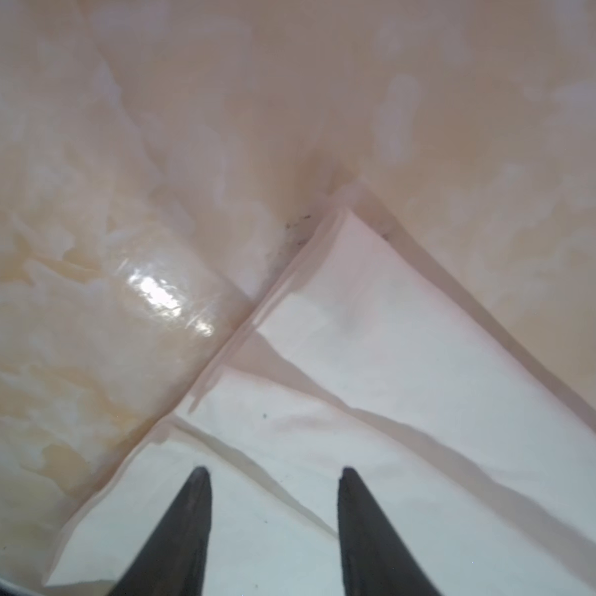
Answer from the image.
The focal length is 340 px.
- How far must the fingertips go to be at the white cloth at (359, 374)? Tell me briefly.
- 7.0cm in a straight line.
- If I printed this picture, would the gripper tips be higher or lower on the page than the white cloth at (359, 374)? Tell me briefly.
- In the picture, the gripper tips appear lower than the white cloth at (359, 374).
